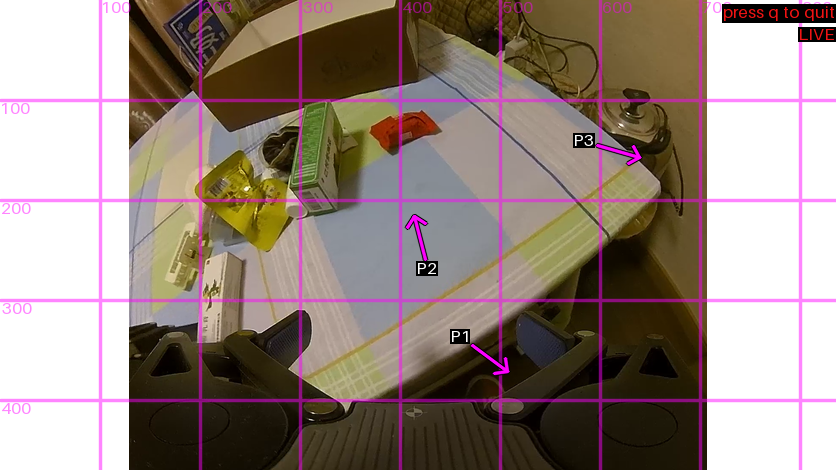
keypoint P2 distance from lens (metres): 0.299
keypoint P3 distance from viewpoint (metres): 0.446
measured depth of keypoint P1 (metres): 0.842
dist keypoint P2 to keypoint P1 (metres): 0.731
